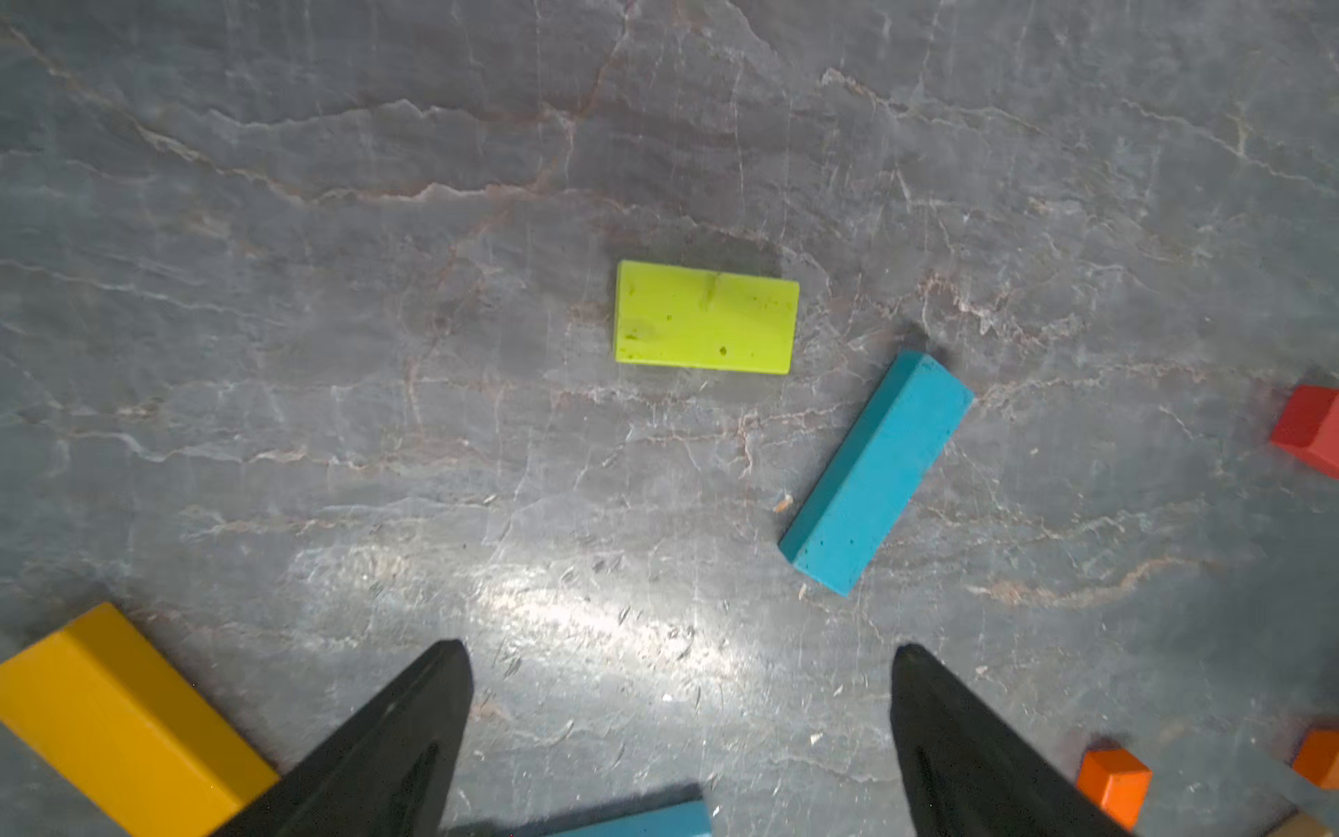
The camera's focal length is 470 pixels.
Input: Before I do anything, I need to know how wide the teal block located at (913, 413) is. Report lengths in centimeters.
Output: 3.2
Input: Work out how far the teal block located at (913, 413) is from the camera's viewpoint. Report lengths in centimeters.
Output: 17.4
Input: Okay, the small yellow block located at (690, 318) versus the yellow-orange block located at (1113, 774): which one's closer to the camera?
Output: small yellow block
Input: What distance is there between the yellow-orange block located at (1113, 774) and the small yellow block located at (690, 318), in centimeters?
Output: 32.3
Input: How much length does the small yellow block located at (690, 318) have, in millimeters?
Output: 60
